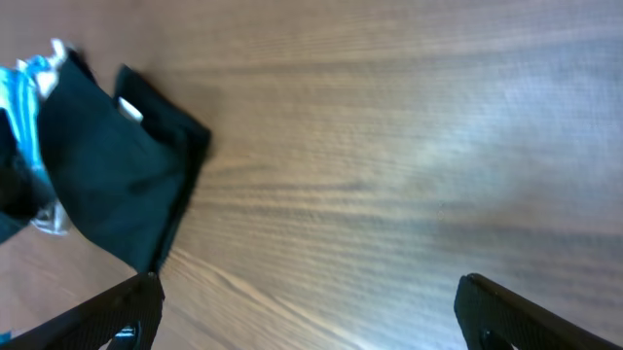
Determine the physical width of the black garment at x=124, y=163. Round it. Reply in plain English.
The estimated width of the black garment at x=124, y=163 is 19 cm.
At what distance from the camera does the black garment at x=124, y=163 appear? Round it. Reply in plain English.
As far as I can tell, the black garment at x=124, y=163 is 34 cm from the camera.
